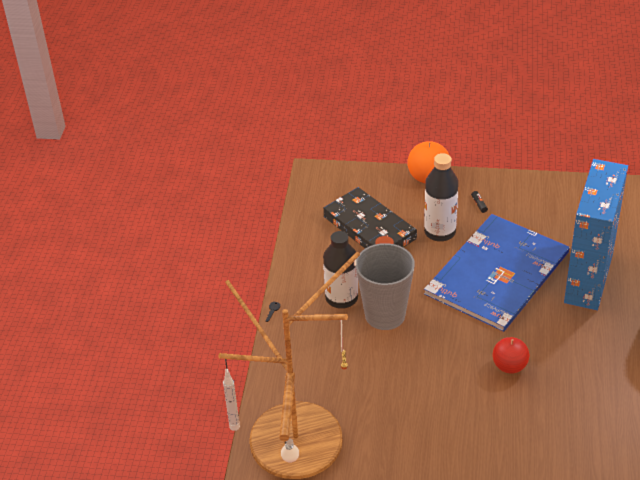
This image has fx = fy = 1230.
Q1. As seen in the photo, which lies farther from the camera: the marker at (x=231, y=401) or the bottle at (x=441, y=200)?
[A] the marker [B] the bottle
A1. [B] the bottle

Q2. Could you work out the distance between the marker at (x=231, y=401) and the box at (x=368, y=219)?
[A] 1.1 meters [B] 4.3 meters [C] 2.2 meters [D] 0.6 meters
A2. [D] 0.6 meters

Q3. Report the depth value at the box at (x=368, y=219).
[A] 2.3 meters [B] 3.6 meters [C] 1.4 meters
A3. [A] 2.3 meters

